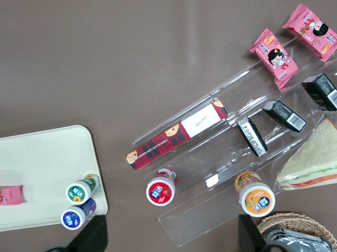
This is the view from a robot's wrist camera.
the paler greenish sandwich at (x=325, y=155) ahead of fingertips along the tool axis: 20.8 cm
the paler greenish sandwich at (x=325, y=155) offset left or right of the gripper: right: 22.9 cm
